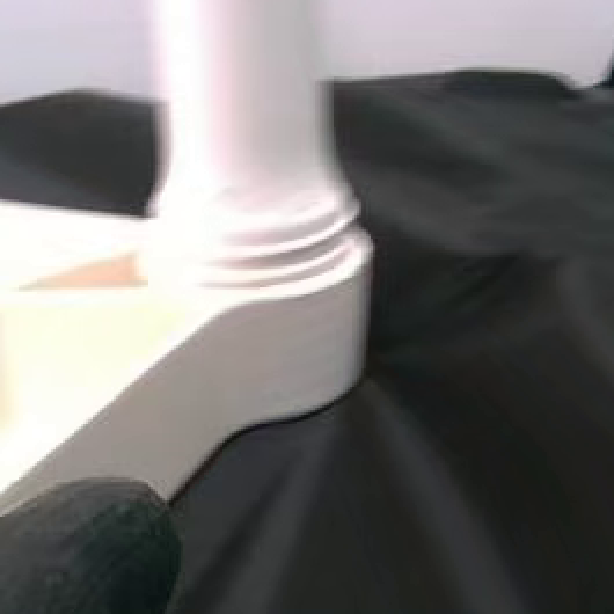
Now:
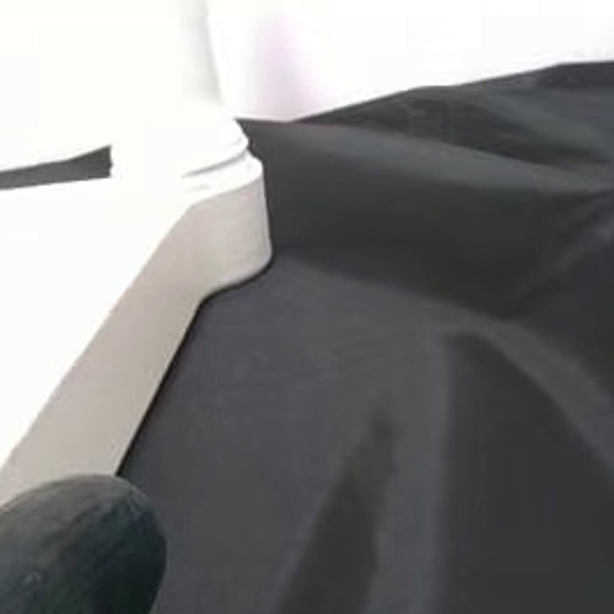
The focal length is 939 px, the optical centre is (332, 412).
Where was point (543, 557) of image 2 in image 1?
[422, 597]
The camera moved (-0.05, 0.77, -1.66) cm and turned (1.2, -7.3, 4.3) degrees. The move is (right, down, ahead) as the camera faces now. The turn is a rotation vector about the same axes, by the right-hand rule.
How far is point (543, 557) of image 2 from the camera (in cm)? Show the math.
Same point in image 1: (422, 597)
Lens distortion: small
Corrected for the turn = (422, 597) rotated by (-1.2, 7.3, -4.3) degrees = (560, 610)
Shift in y = 610 - 557 = 53 px
Pixels from centre = 610 - 412 = 198 px
Depth = (focal length * move down - pixels from centre * move ahead) / shift = (939 * 0.77 - 198 * (-1.66)) / 53 = (723.03 - (-328.68)) / 53 = 1051.71 / 53 = 19.8 cm
